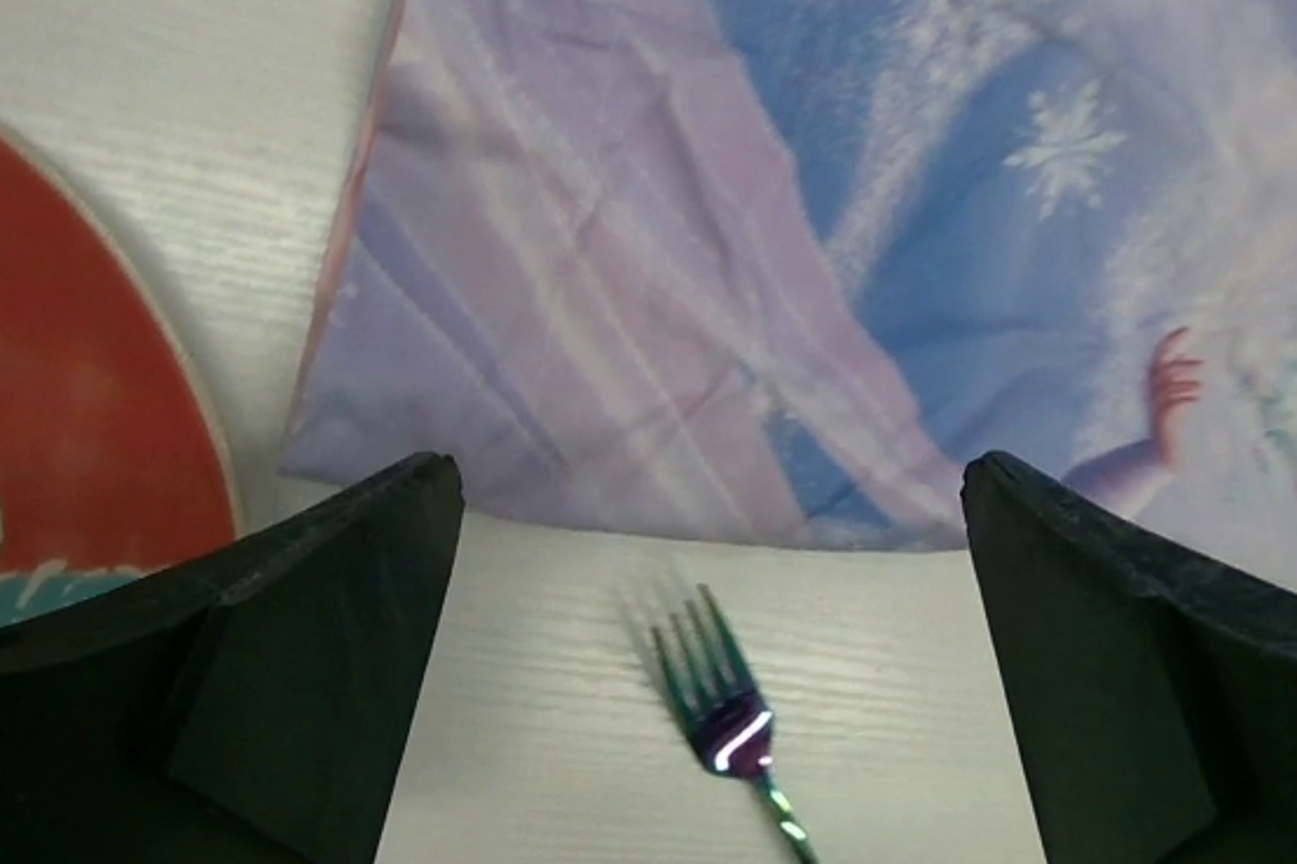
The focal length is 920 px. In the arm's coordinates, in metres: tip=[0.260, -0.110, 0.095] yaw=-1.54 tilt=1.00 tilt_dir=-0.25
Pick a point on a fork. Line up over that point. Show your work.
Fork: pixel (712, 698)
Where the gripper would land: (590, 449)
Offset right in the image ~ 0.034 m
Offset up in the image ~ -0.066 m
Image right, in the arm's axes = (cos(yaw), sin(yaw)) = (cos(-1.54), sin(-1.54)) = (0.031, -1.000)
Image up, in the arm's axes = (-sin(yaw), cos(yaw)) = (1.000, 0.031)
Move = offset right * image right + offset up * image up = 0.034 * (0.031, -1.000) + (-0.066) * (1.000, 0.031) = (-0.065, -0.036) m
New position = tip + move = (0.260, -0.110) + (-0.065, -0.036) = (0.195, -0.146) m
Length of the move = sqrt((-0.065)**2 + (-0.036)**2) = 0.074 m
Already lined up (within 0.02 m)? 0.074 >= 0.02, so no
